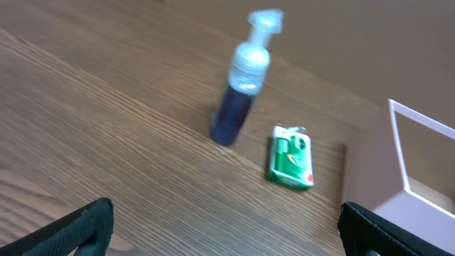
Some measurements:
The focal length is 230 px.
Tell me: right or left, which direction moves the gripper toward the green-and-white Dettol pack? Right
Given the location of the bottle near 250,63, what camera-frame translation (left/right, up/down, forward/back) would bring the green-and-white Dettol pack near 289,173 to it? 5.1 cm left, 12.8 cm up, 3.0 cm back
